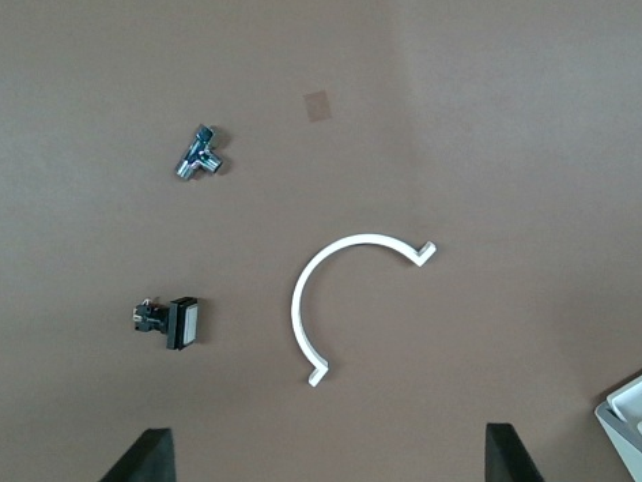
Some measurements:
where's the white curved strip at (x=363, y=238) from the tool tip, lateral vertical and depth
Report lengths in inches. Round it. Answer in JSON. Positive means left and up and forward.
=> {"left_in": 0, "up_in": 1, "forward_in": 16}
